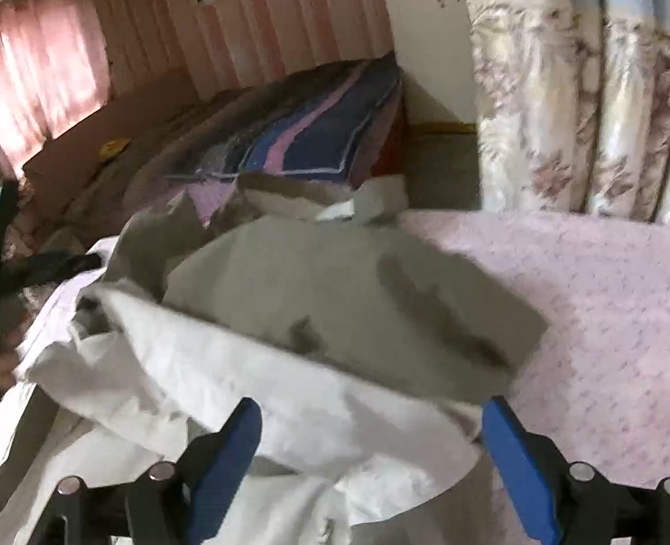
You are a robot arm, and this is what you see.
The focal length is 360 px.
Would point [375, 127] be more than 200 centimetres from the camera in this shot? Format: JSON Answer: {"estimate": false}
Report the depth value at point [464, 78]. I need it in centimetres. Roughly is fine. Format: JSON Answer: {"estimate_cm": 200}
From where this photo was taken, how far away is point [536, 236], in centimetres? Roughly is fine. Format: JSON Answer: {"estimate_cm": 31}
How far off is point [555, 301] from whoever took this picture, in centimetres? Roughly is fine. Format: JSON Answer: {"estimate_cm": 25}
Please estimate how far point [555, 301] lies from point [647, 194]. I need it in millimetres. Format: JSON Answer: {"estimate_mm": 217}
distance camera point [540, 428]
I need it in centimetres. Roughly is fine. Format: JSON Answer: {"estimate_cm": 18}
